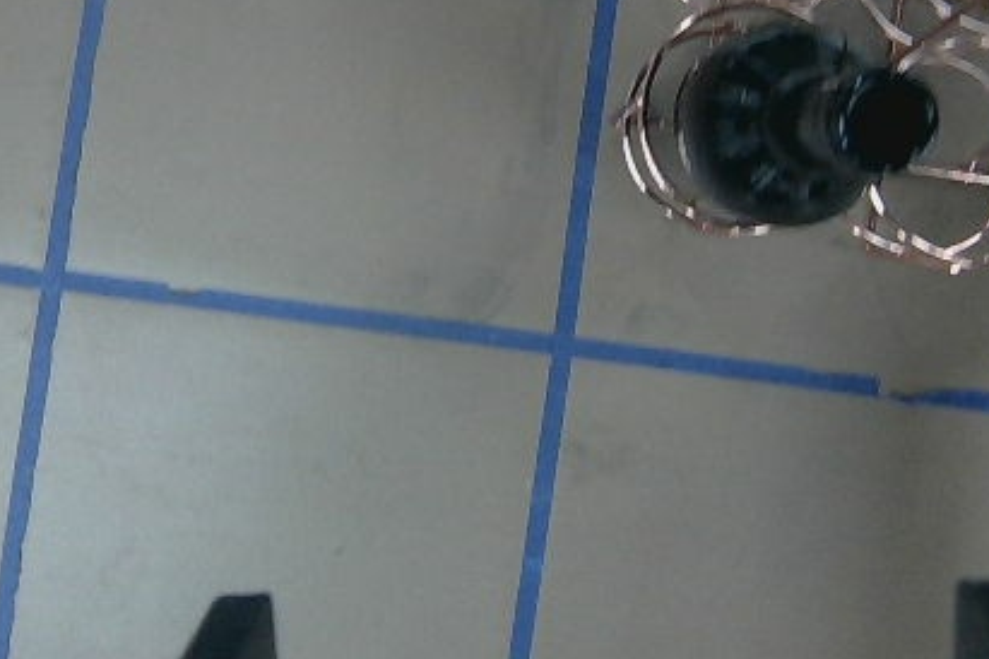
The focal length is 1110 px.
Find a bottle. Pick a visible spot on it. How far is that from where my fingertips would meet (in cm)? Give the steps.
Where the fingertips would meet: at (609, 610), depth ≈ 16.0 cm
Bottle: at (795, 126), depth ≈ 33.9 cm
Forward = object depth − fingertip depth = 33.9 − 16.0 = 17.9 cm
Right of the fingertips ≈ 6.9 cm
Down from the fingertips ≈ -8.0 cm
Total distance = √(forward² + right² + down²) = √(17.9² + 6.9² + (-8.0)²) = 20.8 cm
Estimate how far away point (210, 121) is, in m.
0.533
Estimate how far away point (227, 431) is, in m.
0.530
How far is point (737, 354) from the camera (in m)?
0.535
